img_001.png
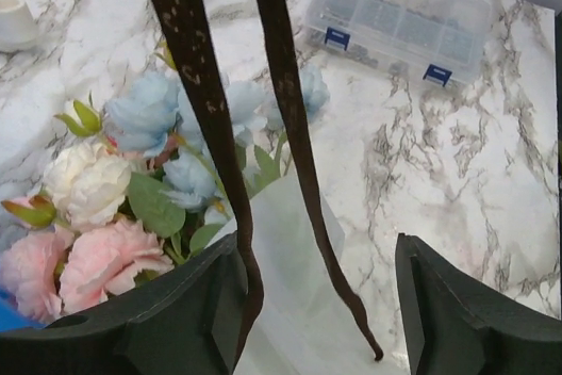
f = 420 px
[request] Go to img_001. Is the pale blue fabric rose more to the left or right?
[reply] left
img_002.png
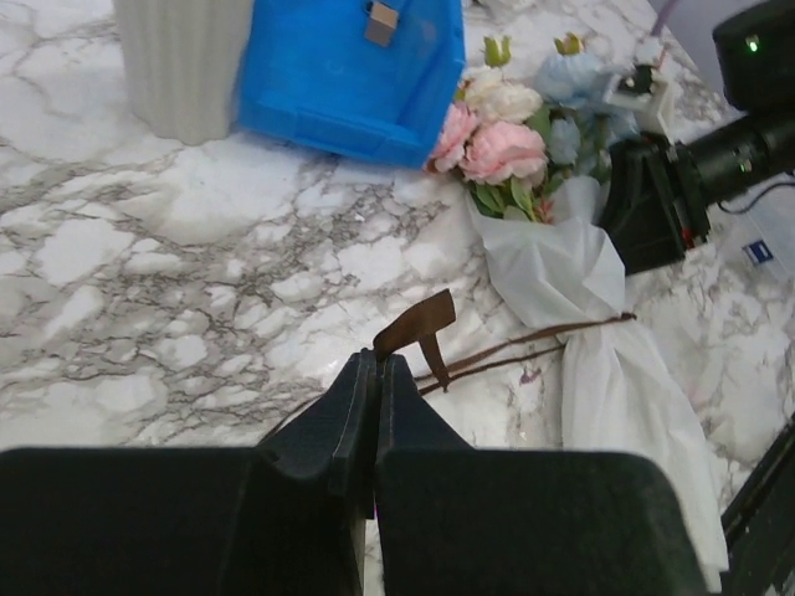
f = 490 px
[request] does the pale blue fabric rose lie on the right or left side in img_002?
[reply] right
